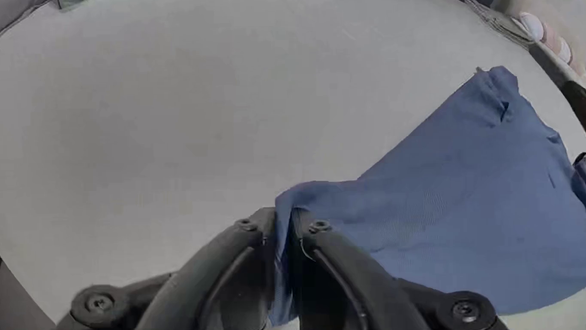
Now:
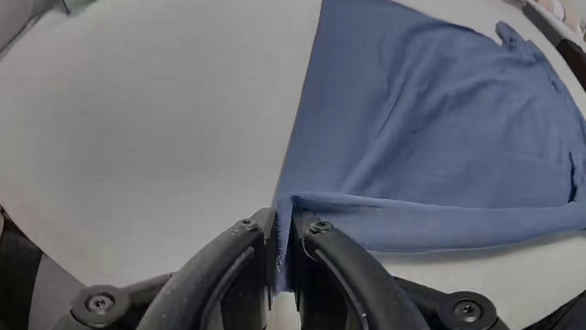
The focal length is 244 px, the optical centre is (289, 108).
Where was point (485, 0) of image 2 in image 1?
[491, 36]
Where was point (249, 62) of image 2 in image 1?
[211, 79]
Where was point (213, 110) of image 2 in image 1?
[159, 127]
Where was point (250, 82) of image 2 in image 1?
[206, 102]
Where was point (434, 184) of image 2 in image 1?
[397, 247]
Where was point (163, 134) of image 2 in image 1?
[106, 145]
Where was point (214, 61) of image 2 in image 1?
[176, 75]
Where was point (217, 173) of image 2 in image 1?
[145, 196]
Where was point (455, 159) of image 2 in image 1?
[431, 217]
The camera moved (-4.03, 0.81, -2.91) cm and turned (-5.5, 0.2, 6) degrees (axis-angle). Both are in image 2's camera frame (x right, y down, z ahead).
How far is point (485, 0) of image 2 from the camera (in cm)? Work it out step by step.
Match in image 1: (491, 36)
Lens distortion: too large to triangulate
Depth ~ 66.2 cm
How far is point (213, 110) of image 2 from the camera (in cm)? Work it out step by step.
Match in image 1: (159, 127)
Lens distortion: too large to triangulate
Depth ~ 22.2 cm
